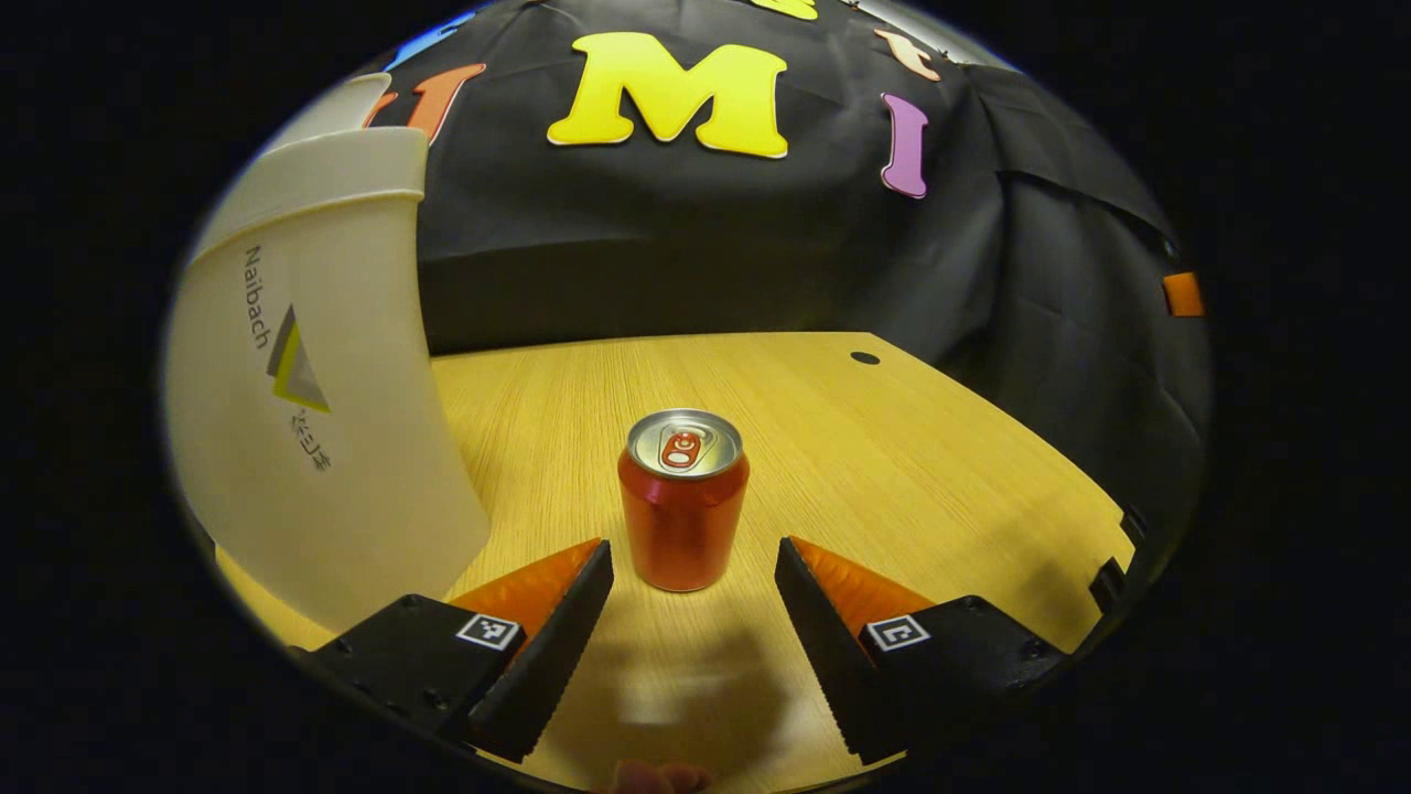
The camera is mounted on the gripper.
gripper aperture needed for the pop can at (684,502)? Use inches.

Roughly 2.1 inches.

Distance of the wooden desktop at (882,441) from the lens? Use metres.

Roughly 0.331 metres.

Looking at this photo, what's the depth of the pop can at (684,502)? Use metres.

Roughly 0.138 metres.

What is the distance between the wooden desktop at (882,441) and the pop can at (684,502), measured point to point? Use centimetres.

Roughly 27.4 centimetres.

